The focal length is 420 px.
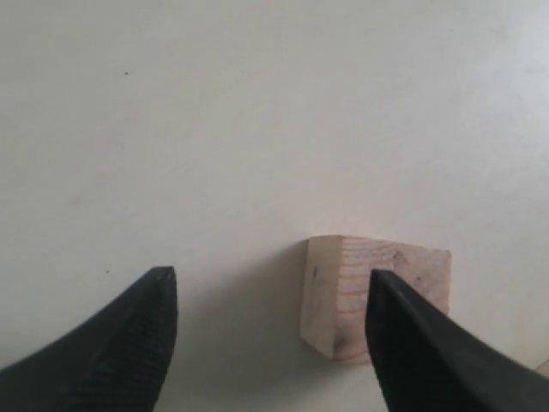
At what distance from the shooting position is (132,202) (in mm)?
160

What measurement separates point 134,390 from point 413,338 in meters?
0.059

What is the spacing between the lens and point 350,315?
0.427 feet

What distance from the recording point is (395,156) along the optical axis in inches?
7.29

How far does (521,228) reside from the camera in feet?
0.631

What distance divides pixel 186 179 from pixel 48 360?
9.9cm

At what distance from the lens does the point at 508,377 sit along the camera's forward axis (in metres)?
0.069

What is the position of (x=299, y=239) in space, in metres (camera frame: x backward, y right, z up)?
(-0.171, 0.011, -0.021)

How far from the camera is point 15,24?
6.35 inches

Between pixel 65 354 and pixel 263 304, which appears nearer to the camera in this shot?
pixel 65 354

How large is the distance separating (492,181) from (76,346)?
181mm

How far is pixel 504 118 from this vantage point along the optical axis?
0.200 metres

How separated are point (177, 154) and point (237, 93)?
35 mm

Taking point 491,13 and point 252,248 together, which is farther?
point 491,13

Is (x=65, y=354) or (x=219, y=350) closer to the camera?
(x=65, y=354)

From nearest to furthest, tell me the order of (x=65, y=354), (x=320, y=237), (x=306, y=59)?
1. (x=65, y=354)
2. (x=320, y=237)
3. (x=306, y=59)

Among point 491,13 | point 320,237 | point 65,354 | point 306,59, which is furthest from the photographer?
point 491,13

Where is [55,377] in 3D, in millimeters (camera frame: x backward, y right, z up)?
(-66, -34, -29)

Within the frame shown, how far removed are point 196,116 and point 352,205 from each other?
0.074 m

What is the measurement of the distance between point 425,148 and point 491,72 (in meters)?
0.053

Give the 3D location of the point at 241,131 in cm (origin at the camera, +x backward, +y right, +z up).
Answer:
(-17.3, -1.3, 2.3)

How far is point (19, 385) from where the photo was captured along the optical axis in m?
0.063

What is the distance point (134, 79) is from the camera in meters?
0.167
